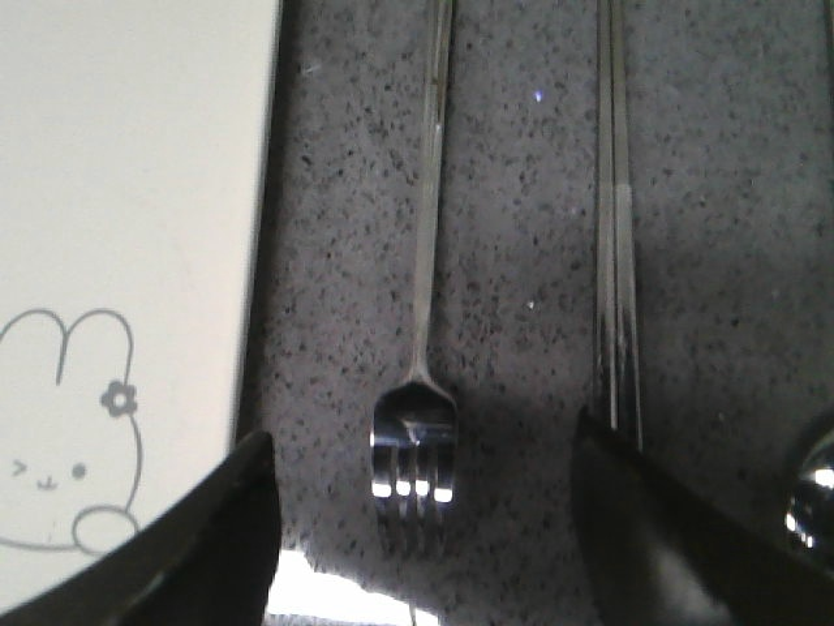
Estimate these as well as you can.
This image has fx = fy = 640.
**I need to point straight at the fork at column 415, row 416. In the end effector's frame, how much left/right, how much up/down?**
0.003 m to the left, then 0.024 m down

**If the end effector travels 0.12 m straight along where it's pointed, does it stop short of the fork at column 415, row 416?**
No

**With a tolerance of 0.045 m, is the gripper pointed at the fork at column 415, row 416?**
Yes

